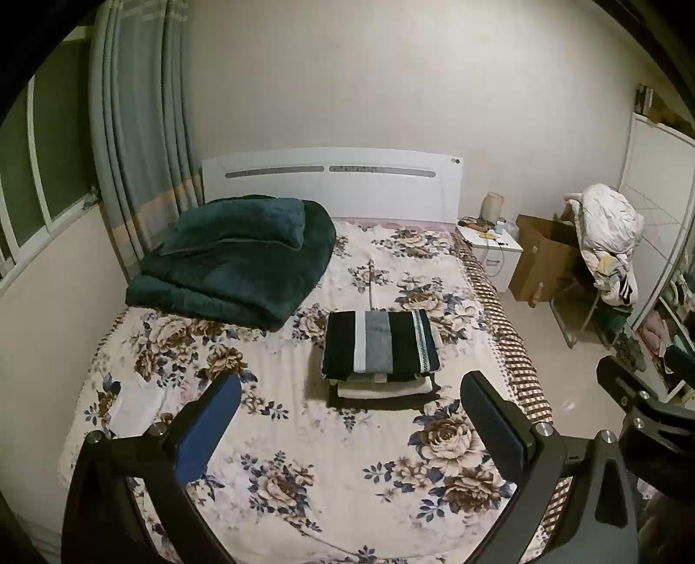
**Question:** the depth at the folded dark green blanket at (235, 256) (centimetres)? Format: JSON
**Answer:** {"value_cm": 94}

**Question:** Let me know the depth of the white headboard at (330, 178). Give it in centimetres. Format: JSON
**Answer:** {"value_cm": 155}

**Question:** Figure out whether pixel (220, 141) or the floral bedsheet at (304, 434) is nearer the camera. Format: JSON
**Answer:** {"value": "floral bedsheet at (304, 434)"}

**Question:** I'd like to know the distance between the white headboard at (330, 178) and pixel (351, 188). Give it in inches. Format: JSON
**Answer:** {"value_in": 6}

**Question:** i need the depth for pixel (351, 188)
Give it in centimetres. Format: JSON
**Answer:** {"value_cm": 158}

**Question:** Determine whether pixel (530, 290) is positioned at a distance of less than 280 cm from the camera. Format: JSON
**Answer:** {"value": true}

